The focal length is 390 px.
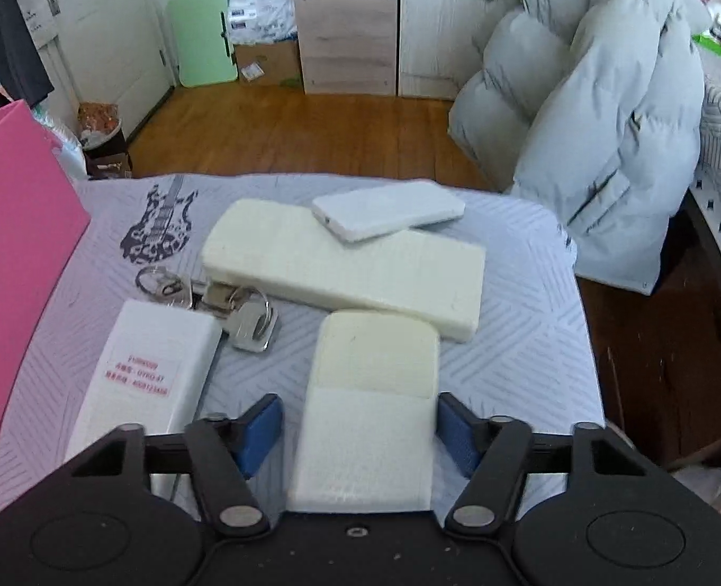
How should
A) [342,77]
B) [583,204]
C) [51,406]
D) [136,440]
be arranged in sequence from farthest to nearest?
[342,77] > [583,204] > [51,406] > [136,440]

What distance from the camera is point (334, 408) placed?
0.128 m

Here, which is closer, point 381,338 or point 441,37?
point 381,338

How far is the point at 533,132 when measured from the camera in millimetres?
471

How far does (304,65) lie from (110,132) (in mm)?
908

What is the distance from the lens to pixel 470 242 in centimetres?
21.2

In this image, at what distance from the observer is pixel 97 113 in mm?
1225

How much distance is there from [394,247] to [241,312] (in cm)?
7.8

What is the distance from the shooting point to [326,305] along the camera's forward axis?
0.180 m

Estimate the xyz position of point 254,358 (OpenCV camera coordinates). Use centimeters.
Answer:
(-4.8, 2.9, 17.2)

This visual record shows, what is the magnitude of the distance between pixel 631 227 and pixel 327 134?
1259mm

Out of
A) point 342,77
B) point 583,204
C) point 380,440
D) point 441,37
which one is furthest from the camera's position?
point 342,77

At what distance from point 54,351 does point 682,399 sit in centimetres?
84.9

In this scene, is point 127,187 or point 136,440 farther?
point 127,187

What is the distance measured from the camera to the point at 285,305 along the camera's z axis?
7.38 inches

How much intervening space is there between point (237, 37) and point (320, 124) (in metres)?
0.696

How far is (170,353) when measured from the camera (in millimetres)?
154

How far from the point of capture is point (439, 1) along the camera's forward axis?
1.272 meters

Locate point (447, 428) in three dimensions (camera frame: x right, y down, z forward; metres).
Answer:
(0.027, 0.041, 0.115)

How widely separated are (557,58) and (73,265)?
0.703 meters

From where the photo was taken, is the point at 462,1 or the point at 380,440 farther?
the point at 462,1

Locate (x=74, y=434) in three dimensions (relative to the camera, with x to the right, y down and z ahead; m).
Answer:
(-0.124, 0.060, 0.131)

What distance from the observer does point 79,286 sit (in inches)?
7.84
